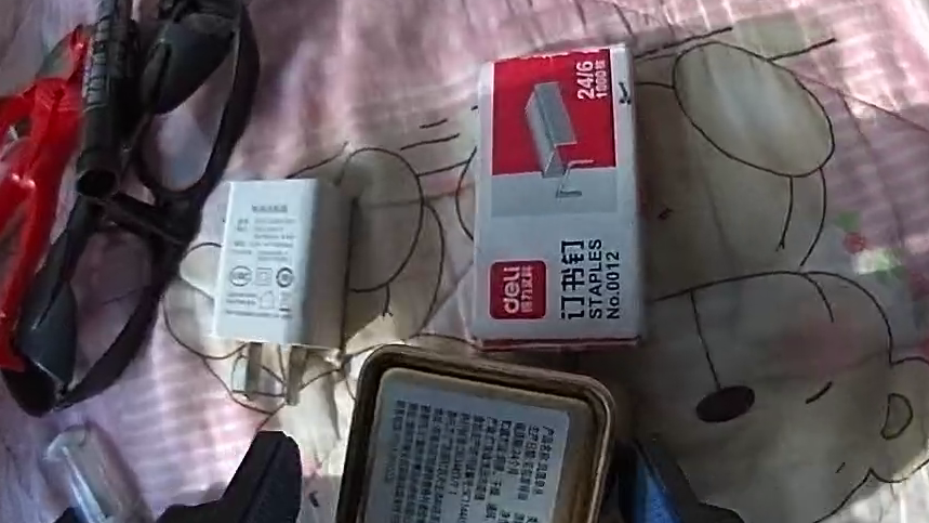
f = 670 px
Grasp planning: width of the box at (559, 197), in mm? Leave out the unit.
37

